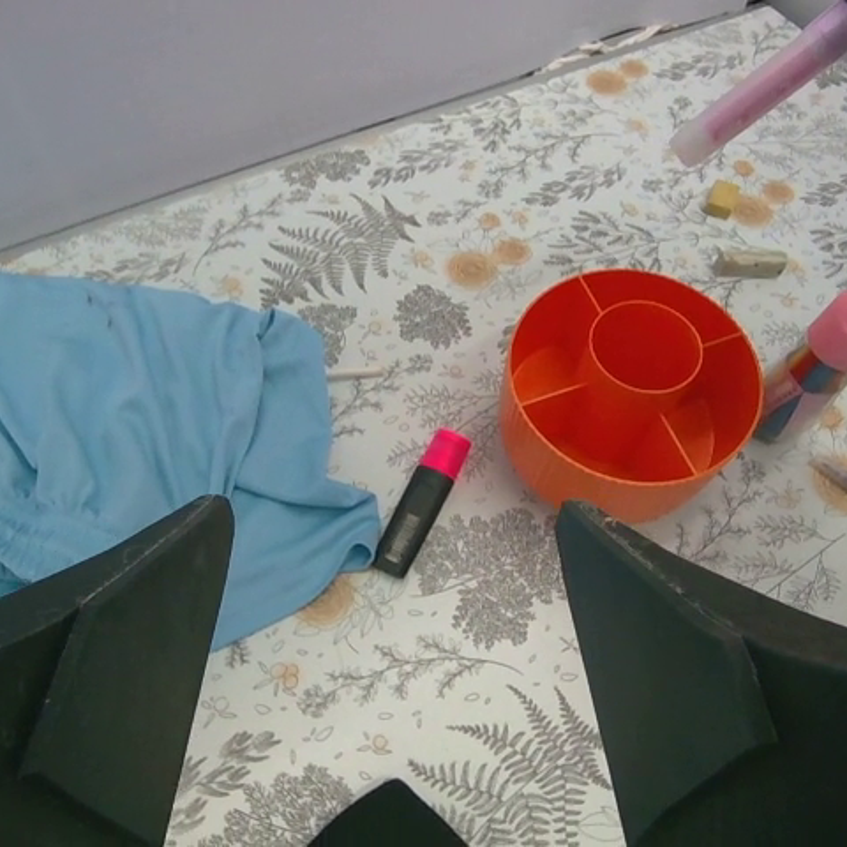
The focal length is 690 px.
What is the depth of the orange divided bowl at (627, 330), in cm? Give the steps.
Actual size ≈ 15.2 cm
Opposite edges: (507, 365), (756, 425)
Size in the image = √((756 − 507)² + (425 − 365)²) = 256 px
Distance = focal length × actual size / size in the image = 690 × 15.2 / 256 = 41.0 cm
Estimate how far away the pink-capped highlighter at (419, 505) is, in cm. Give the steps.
Actual size ≈ 10.5 cm
Opposite edges: (386, 572), (456, 432)
Size in the image = √((456 − 386)² + (572 − 432)²) = 157 px
Distance = focal length × actual size / size in the image = 690 × 10.5 / 157 = 46.1 cm
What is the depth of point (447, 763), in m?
0.387
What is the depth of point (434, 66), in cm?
66.1
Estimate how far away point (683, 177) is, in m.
0.625
